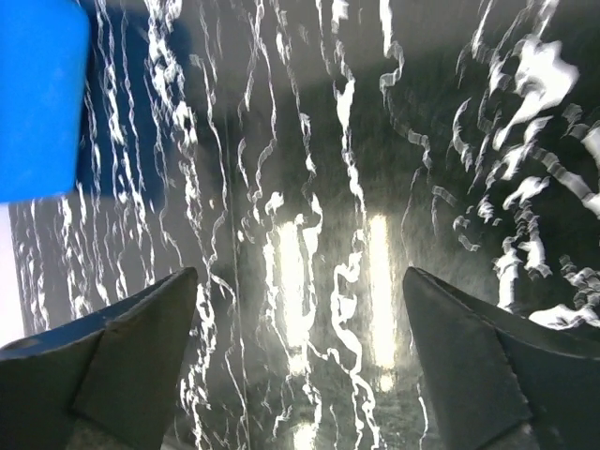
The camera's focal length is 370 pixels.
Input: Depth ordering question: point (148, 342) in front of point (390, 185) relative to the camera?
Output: yes
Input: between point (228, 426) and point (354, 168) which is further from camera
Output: The farther one is point (228, 426).
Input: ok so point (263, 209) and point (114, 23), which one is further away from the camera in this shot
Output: Point (114, 23), by depth.
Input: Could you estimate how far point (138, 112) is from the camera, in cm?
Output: Looks like 42.5 cm.
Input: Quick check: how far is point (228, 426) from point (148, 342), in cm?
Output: Straight line: 34.3 cm.
